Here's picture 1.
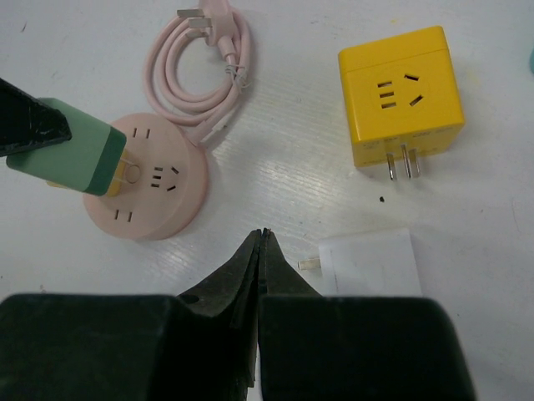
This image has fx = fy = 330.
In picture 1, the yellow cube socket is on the right.
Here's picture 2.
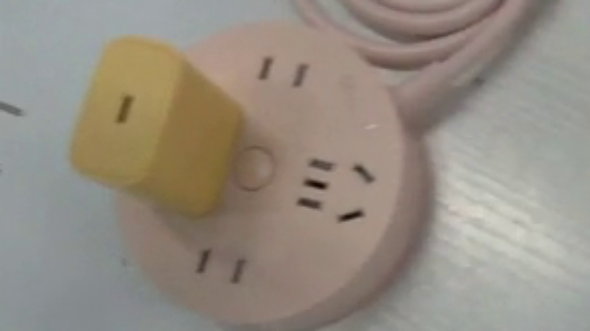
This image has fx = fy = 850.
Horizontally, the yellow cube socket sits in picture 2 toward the left.
